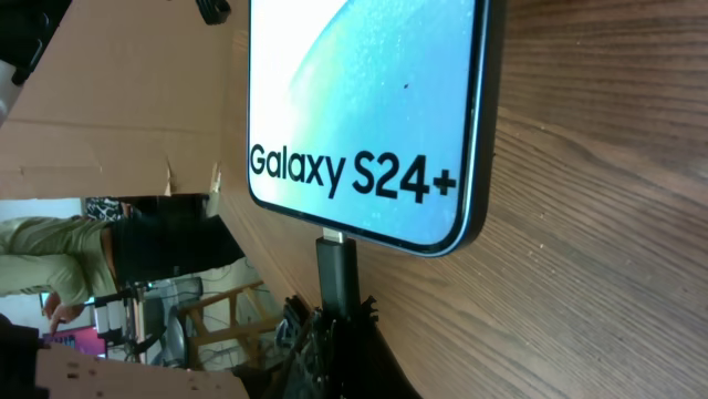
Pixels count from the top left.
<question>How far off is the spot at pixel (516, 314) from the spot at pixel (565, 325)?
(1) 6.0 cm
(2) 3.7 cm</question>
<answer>(2)</answer>
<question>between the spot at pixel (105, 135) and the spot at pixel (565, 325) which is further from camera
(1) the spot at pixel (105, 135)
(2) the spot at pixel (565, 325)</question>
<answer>(1)</answer>
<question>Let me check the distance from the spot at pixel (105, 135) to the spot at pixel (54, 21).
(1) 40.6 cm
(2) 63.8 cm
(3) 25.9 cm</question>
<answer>(2)</answer>
